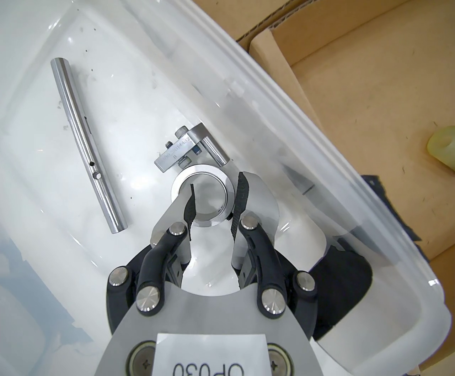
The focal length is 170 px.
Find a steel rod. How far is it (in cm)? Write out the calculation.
Location: (87, 141)
Edge pixels: (56, 58), (118, 232)
Span in the image = sqrt((118 - 56)**2 + (232 - 58)**2) = 185 px
Real span ~ 15.3 cm
Depth = focal length * real span / span in the image = 170 * 15.3 / 185 = 14.1 cm
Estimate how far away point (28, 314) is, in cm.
20.9
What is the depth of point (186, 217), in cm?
10.3
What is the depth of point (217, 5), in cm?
11.6
